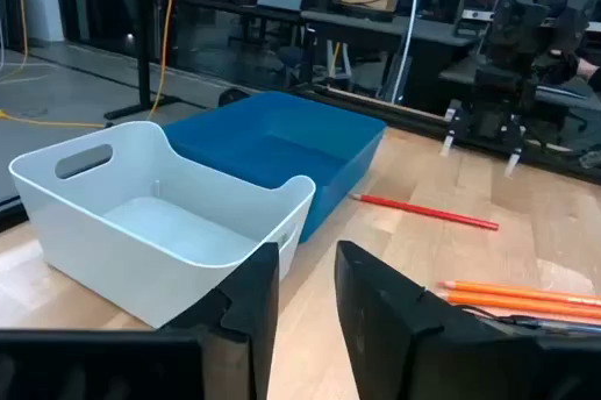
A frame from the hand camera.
From the camera's view, is the gripper positioned to the right of the orange pencil near (515, 291)? Answer in JSON.
=> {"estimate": false}
The camera is staying still. Which way should the red pencil near (427, 212) move so it's centred from side to side in the photo? Answer in JSON.
=> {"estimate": "left"}
Which way in the image should the gripper move, vertically, to back off from the orange pencil near (515, 291)? Reply with up or down. Answer in JSON.
=> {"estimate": "up"}
Tell me whether the orange pencil near (515, 291) needs to go down or up in the image to reach the red pencil near (427, 212). Answer in JSON.
=> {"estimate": "up"}
